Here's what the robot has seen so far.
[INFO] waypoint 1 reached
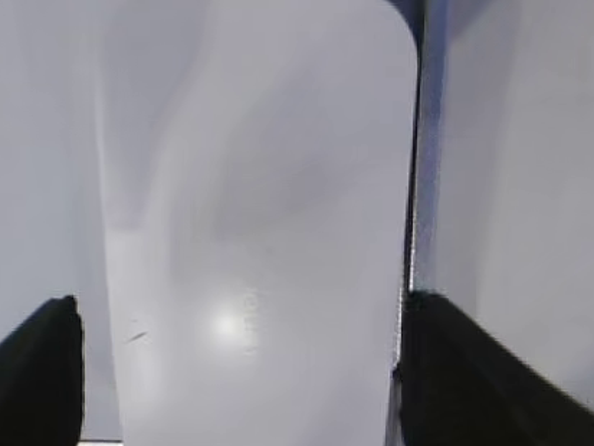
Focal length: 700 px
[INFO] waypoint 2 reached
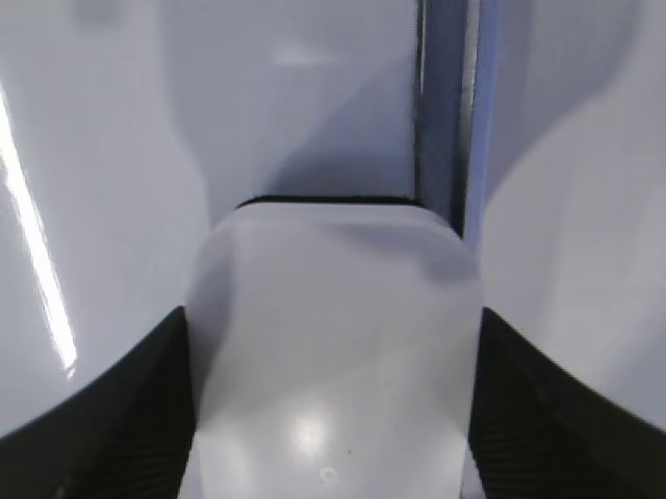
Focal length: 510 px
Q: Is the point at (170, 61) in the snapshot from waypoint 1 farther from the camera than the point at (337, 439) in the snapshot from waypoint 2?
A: Yep.
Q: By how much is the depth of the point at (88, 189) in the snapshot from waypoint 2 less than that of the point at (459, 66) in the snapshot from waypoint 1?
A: 1.1 inches.
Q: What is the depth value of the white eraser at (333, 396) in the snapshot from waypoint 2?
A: Around 4.2 inches.
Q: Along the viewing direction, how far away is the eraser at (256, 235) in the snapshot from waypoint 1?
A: Around 6.0 inches.
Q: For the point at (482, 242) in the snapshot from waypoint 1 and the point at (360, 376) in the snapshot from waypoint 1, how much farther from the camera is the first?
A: Around 1.1 inches.
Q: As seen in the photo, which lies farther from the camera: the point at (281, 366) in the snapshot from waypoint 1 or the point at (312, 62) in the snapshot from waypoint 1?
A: The point at (281, 366) in the snapshot from waypoint 1.
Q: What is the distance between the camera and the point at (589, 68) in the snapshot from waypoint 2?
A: Around 5.2 inches.
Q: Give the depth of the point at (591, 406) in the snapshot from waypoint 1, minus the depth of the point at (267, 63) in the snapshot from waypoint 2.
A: 3.5 inches.
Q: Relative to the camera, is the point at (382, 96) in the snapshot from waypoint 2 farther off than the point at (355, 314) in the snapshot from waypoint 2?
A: Yep.
